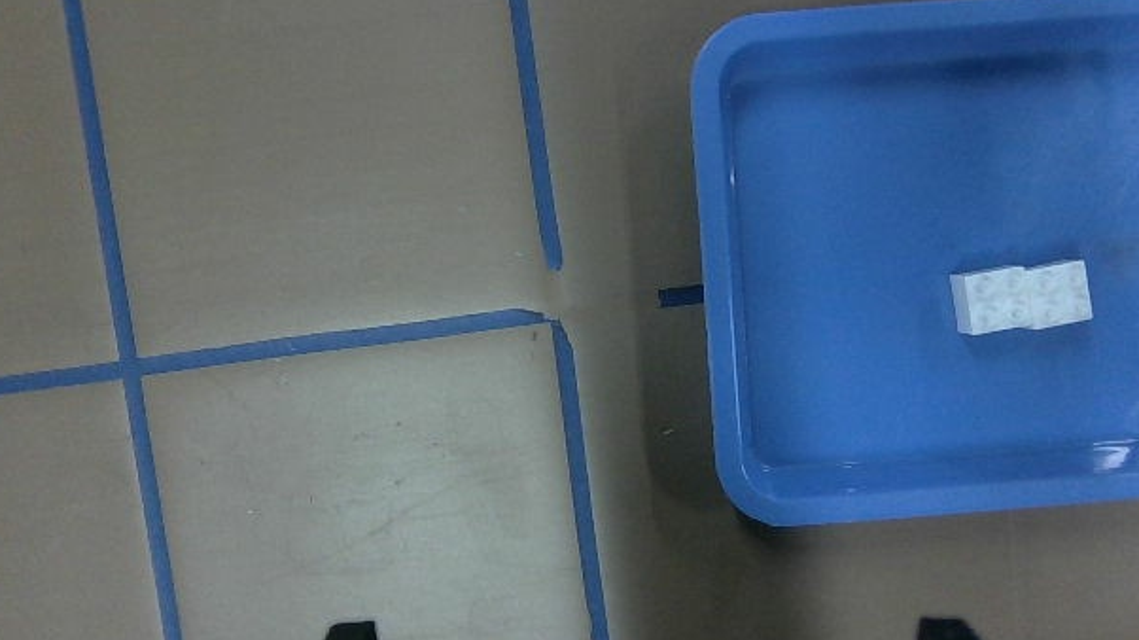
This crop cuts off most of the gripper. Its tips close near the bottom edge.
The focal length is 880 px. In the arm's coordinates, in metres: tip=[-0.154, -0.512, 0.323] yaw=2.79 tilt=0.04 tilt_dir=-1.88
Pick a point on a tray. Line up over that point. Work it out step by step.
Tray: pixel (892, 148)
Spot straight below the gripper: (608, 379)
Error right in the image ≈ 0.156 m
Error up in the image ≈ 0.126 m
Image right, in the arm's axes = (cos(yaw), sin(yaw)) = (cos(2.79), sin(2.79)) = (-0.939, 0.344)
Image up, in the arm's axes = (-sin(yaw), cos(yaw)) = (-0.344, -0.939)
Move = error right × image right + error up × image up = 0.156 × (-0.939, 0.344) + 0.126 × (-0.344, -0.939) = (-0.190, -0.065) m
Goal = tip + move = (-0.154, -0.512) + (-0.190, -0.065) = (-0.344, -0.577) m
Distance to move = √((-0.190)² + (-0.065)²) = 0.201 m
Lined up already (within 0.02 m)? 0.201 ≥ 0.02, so no
